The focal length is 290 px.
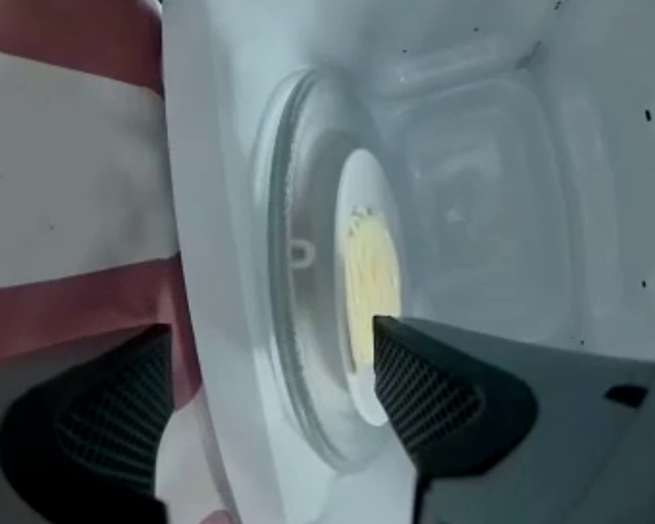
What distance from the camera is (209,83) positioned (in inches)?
2.96

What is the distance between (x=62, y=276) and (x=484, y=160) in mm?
337

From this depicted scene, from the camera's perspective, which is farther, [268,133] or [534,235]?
[534,235]

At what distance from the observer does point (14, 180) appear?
0.176 feet

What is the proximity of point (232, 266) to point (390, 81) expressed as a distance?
0.824ft

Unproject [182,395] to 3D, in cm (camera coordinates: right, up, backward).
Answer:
(-5.8, -6.0, -11.5)

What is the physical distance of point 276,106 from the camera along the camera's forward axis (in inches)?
4.19

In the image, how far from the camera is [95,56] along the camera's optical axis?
0.07m

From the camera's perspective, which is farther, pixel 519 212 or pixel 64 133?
pixel 519 212

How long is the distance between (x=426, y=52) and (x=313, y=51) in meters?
0.13

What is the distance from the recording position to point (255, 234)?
9.3cm

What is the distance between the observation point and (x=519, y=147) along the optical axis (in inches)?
10.22

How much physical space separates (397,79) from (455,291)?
0.740ft

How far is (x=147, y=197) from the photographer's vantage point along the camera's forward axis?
0.10 meters

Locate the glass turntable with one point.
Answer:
(297, 257)

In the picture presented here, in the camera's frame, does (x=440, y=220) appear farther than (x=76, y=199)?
Yes

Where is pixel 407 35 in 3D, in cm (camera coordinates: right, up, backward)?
(7.1, 17.0, -18.3)

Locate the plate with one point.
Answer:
(361, 182)

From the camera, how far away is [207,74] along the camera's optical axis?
7.4 centimetres
